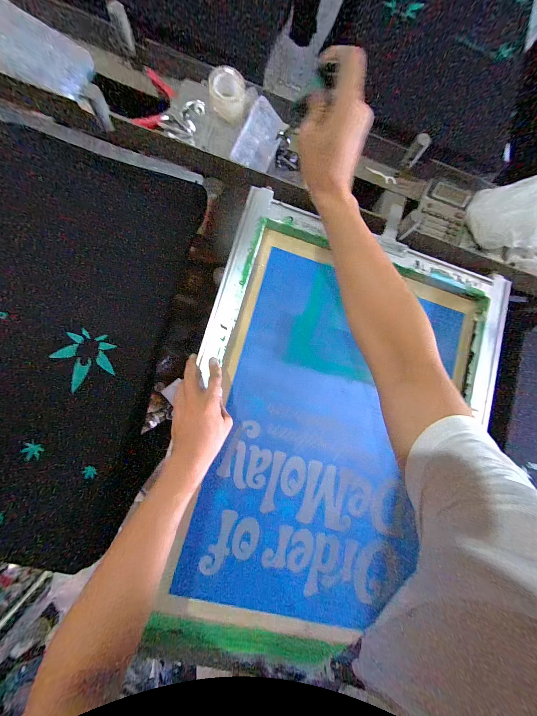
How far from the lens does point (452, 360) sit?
471mm

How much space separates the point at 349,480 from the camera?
16.81 inches

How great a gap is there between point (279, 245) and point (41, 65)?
0.491 meters

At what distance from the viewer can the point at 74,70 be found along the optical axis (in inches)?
16.26

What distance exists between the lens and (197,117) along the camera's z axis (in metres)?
0.412

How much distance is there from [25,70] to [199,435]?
660 mm

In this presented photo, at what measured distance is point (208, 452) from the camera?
13.03 inches

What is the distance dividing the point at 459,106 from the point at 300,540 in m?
0.778

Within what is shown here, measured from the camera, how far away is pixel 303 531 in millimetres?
408

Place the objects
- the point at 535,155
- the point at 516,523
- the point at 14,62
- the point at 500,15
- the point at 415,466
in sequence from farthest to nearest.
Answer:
the point at 535,155, the point at 14,62, the point at 500,15, the point at 415,466, the point at 516,523

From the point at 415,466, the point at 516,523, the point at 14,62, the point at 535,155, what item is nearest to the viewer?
the point at 516,523

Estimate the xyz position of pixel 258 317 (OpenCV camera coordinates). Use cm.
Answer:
(-1.8, -7.3, 42.8)

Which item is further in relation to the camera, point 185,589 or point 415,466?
point 185,589

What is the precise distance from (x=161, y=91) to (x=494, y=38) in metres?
0.541

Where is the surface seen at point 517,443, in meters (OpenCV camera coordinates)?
(0.692, 0.237, 0.664)

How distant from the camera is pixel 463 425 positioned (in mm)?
214

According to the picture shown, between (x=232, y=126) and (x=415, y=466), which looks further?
(x=232, y=126)

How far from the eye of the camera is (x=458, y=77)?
0.387 meters

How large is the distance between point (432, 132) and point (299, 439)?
1.966 feet

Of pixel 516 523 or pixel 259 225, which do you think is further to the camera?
pixel 259 225

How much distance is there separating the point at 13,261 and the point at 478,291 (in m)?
0.769

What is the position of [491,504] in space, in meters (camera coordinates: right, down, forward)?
(0.160, 0.105, 0.171)

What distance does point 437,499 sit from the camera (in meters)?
0.198
